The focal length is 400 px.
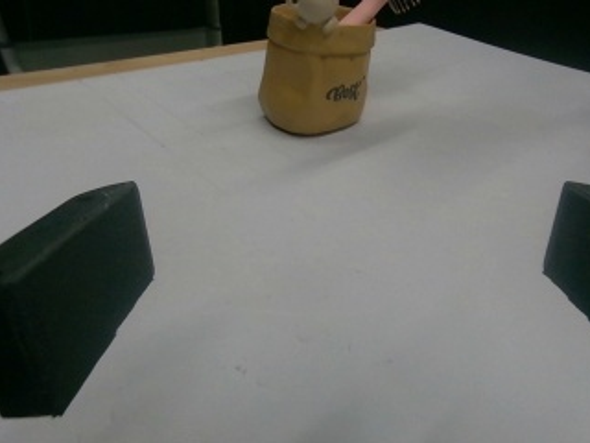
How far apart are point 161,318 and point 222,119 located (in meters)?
0.194

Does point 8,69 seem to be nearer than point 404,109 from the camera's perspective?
No

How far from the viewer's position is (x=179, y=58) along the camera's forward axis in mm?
462

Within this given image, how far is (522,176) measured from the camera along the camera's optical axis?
0.897 feet

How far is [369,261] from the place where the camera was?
0.198 meters

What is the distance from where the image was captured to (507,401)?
140 mm

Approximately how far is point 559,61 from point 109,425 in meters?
0.736

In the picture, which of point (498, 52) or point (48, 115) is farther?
point (498, 52)

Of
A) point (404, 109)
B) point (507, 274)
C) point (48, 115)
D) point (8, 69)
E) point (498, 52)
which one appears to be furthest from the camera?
point (8, 69)

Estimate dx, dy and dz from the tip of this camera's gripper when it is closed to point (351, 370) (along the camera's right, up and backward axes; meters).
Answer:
(0.007, -0.060, -0.042)

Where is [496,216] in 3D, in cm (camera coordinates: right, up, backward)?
(12.2, 0.3, -23.3)

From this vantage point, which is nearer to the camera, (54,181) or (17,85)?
(54,181)

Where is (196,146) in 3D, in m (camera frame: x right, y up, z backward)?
(-0.067, 0.051, -0.281)

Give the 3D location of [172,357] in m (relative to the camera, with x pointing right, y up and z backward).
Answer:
(-0.045, -0.050, -0.152)

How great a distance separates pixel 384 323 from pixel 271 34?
0.212 metres

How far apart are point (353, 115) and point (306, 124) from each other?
41 mm

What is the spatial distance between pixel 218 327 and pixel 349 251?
0.075 m

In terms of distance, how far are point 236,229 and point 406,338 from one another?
10.1cm

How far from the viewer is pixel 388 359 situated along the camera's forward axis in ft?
0.504

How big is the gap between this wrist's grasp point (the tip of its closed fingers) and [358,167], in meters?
0.171

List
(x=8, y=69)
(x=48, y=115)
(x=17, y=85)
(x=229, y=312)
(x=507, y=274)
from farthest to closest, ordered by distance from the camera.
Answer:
(x=8, y=69), (x=17, y=85), (x=48, y=115), (x=507, y=274), (x=229, y=312)

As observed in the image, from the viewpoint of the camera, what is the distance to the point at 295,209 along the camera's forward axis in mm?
230

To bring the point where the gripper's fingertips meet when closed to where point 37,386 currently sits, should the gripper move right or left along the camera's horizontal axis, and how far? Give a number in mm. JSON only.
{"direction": "left", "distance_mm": 51}

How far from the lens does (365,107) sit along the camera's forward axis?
35.6cm

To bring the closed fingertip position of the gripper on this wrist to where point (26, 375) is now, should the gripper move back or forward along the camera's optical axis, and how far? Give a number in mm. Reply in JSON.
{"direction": "back", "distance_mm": 47}

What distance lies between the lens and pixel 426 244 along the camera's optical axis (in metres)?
0.210

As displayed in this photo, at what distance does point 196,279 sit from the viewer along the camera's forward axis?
18.4 centimetres
